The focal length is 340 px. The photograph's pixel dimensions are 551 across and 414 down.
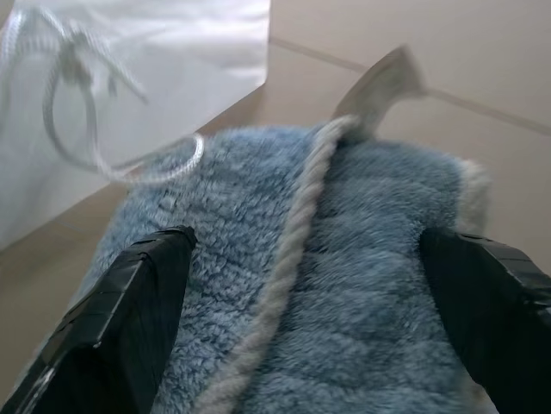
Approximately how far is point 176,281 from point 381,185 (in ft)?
0.209

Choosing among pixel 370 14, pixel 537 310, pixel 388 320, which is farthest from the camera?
pixel 370 14

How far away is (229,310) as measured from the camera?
8.9 cm

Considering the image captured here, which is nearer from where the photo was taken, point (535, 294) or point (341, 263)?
point (535, 294)

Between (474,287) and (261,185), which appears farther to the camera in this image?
(261,185)

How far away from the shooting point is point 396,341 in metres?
0.082

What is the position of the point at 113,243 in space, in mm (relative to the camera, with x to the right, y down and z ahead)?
(-51, 12, 110)

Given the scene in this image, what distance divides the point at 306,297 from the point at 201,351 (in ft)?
0.097

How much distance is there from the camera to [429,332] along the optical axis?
0.274 ft

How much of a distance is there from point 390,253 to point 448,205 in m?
0.023

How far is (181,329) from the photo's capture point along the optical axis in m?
0.088

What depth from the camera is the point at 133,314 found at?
2.46 inches

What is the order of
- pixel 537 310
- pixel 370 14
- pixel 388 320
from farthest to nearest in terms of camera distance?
pixel 370 14
pixel 388 320
pixel 537 310

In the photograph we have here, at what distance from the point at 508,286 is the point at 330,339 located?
40 mm

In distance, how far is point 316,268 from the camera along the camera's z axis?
9.2 centimetres

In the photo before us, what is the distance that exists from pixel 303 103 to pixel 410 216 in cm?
9.0

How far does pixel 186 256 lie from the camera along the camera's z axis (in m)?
0.095

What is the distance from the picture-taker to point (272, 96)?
172 millimetres

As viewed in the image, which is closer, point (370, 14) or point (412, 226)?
point (412, 226)

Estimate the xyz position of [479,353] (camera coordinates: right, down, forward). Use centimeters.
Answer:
(4.5, 3.1, 7.3)

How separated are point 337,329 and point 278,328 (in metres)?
0.015

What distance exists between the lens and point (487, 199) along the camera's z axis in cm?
10.1

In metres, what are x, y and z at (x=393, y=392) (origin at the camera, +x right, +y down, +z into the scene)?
(0.028, 0.042, 0.077)
